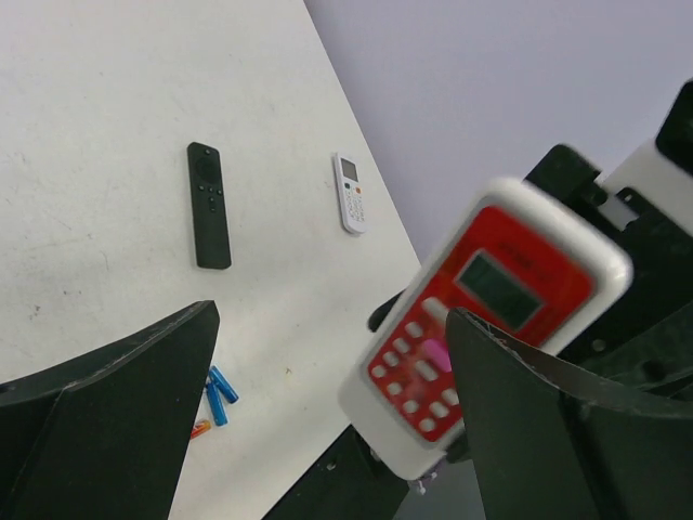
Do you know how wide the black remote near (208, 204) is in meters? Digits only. 0.037
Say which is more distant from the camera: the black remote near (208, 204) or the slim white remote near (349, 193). slim white remote
